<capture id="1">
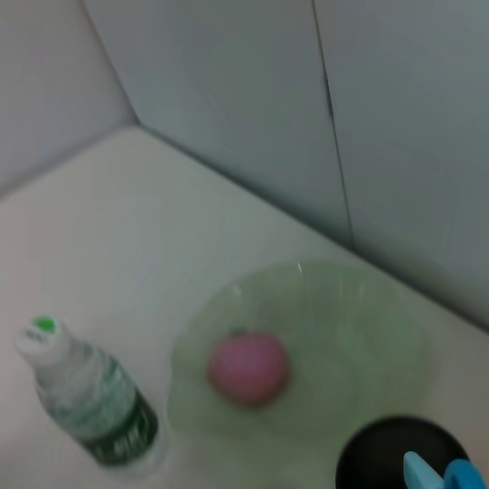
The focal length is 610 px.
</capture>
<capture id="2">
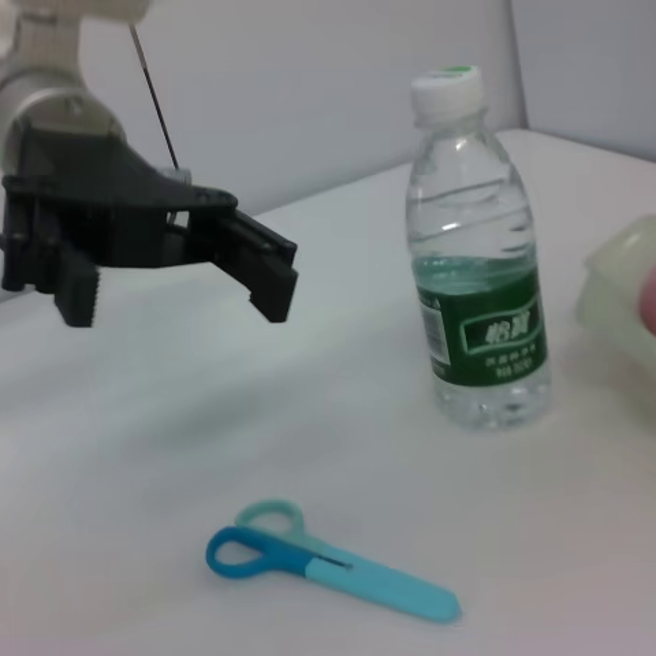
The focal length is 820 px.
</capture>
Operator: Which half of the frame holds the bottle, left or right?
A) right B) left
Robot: A)
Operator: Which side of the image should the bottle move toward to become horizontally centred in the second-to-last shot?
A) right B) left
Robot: A)
